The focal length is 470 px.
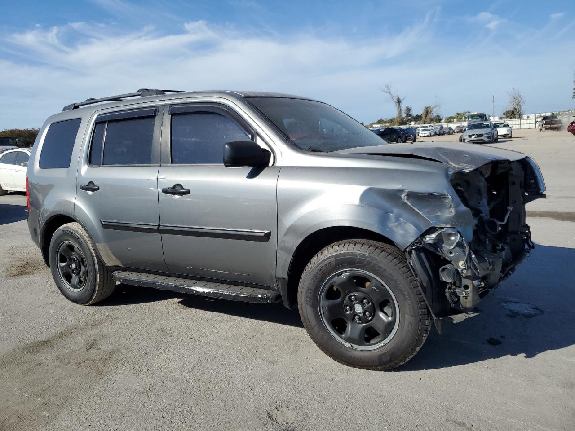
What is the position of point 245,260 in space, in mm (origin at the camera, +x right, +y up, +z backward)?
(-317, -341, -3617)

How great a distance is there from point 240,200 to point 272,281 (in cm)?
65

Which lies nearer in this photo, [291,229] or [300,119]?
[291,229]

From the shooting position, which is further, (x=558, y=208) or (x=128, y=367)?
(x=558, y=208)

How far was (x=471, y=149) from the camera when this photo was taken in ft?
11.4

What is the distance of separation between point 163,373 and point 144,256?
1.21m

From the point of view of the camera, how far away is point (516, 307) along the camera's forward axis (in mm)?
4145

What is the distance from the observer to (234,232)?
3590mm

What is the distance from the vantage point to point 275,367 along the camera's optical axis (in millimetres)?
3371

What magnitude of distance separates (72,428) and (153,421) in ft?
1.51

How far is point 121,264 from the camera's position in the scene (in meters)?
4.42

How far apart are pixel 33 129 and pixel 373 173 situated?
49839mm

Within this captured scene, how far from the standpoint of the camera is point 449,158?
10.4ft

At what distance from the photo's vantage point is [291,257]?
11.1 ft

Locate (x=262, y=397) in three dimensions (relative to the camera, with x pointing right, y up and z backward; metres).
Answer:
(-0.16, -1.14, -2.99)

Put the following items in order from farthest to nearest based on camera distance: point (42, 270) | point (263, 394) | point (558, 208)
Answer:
point (558, 208)
point (42, 270)
point (263, 394)

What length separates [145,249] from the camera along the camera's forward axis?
4172mm

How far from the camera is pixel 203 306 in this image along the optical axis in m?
4.66

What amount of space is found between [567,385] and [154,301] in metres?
3.70

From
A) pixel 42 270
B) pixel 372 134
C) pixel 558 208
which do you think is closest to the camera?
pixel 372 134

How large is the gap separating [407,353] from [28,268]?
5371 mm

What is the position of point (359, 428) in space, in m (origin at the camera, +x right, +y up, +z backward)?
(0.40, -1.18, -2.62)

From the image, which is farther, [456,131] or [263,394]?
[456,131]
